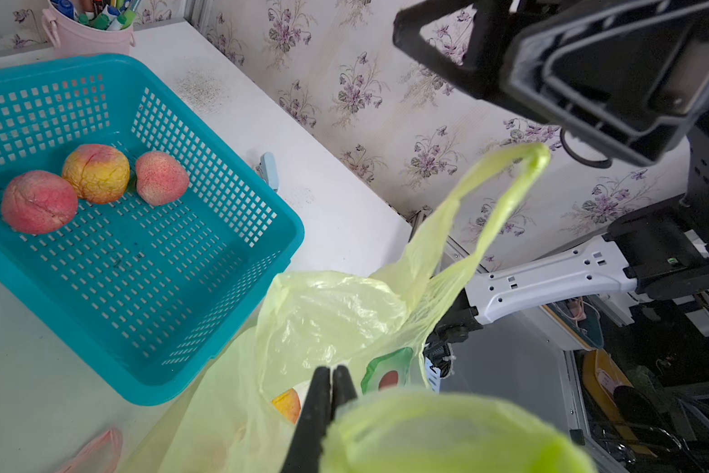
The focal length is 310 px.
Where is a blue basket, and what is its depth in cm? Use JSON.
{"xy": [146, 282], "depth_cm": 38.6}
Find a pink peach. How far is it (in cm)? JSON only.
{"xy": [40, 201], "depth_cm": 31.8}
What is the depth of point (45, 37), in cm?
50.7
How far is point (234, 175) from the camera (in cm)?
43.8
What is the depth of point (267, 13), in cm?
70.2
